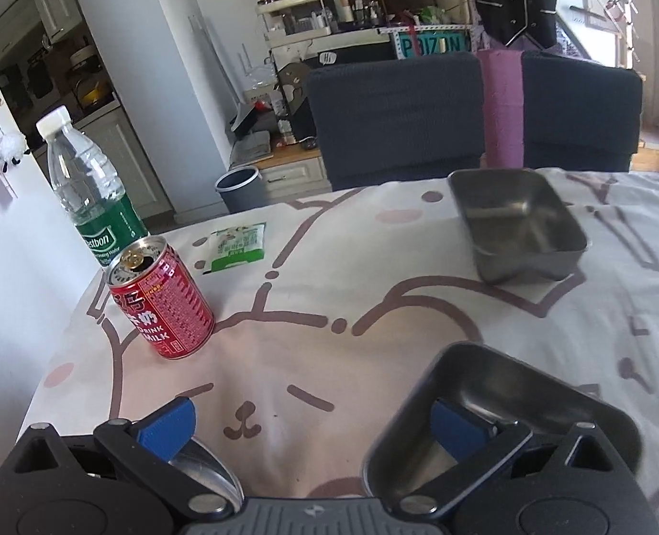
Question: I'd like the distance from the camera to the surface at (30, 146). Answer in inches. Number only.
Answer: 73.5

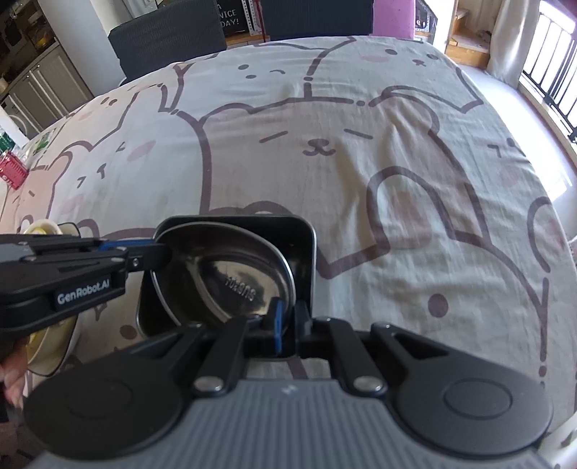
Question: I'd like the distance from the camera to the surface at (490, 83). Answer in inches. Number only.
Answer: 57.8

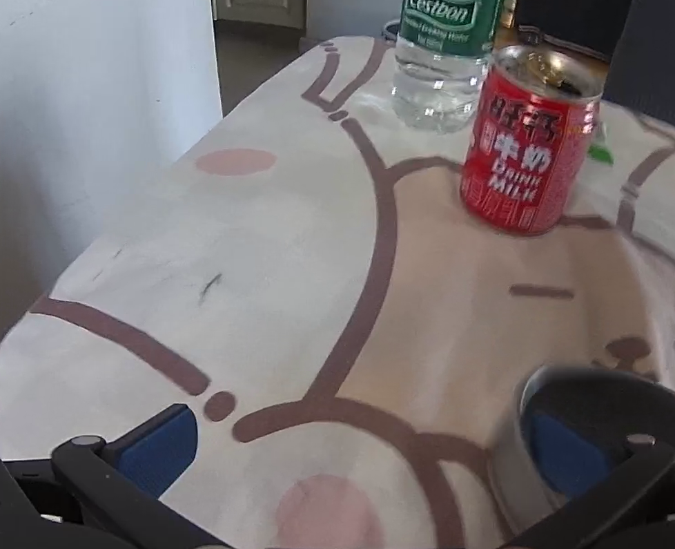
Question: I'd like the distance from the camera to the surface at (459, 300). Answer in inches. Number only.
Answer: 9.8

